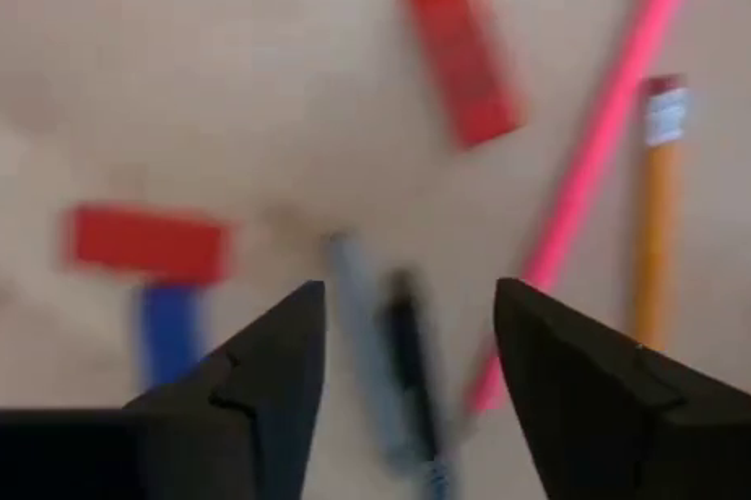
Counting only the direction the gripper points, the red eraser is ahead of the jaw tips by 68 mm.
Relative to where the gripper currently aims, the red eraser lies 22 mm to the right and 45 mm up.
